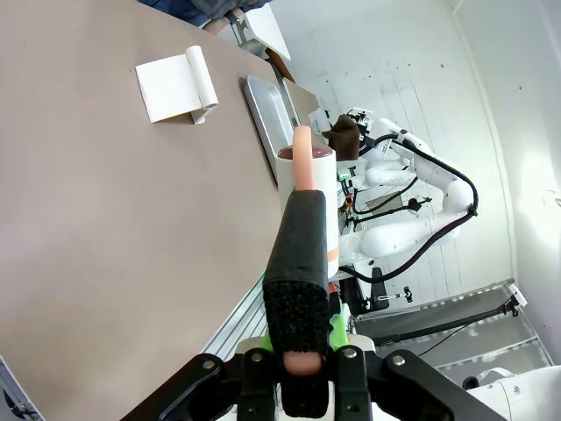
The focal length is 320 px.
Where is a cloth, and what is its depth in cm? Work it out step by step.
Pixel: (344, 136)
Edges: (335, 123), (356, 159)
Size in the image = sqrt((356 - 335)**2 + (159 - 123)**2) = 42 px
Real size ~ 13.1 cm
Distance from the camera = focal length * real size / size in the image = 320 * 13.1 / 42 = 99.8 cm
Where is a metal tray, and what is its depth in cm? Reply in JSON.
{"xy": [281, 132], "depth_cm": 106.0}
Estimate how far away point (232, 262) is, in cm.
57.4
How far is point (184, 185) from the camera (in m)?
0.496
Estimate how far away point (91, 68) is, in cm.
34.6
